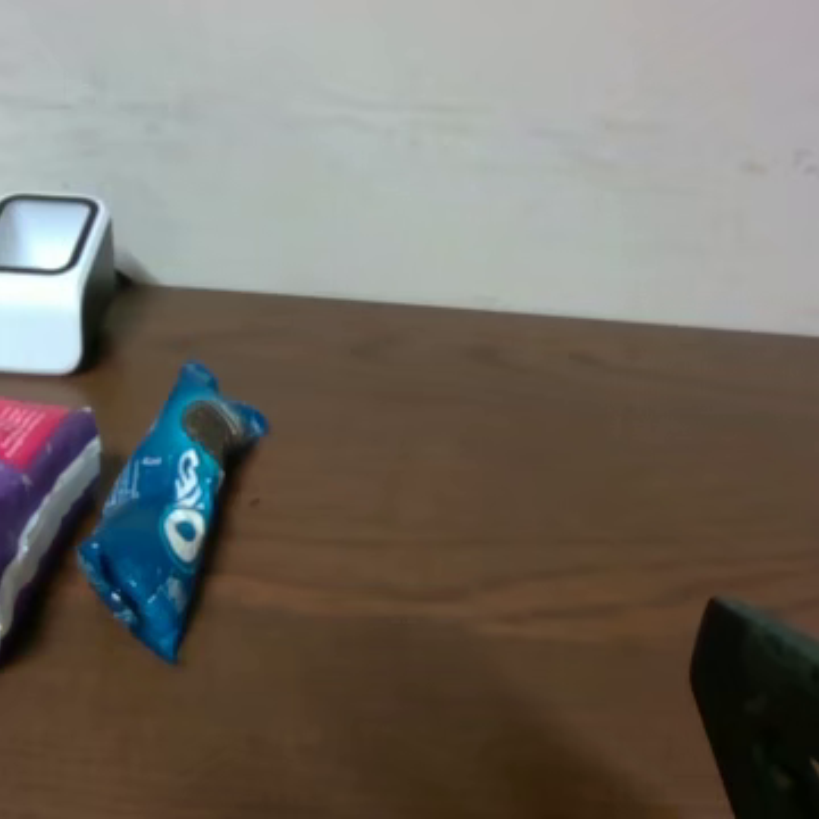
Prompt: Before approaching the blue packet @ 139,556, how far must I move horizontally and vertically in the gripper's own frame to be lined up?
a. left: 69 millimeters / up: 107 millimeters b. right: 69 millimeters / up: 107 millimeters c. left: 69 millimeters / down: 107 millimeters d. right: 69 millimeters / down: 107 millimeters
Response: c.

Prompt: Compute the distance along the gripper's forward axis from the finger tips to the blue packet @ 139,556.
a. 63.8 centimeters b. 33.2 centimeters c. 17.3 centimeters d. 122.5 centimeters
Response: c.

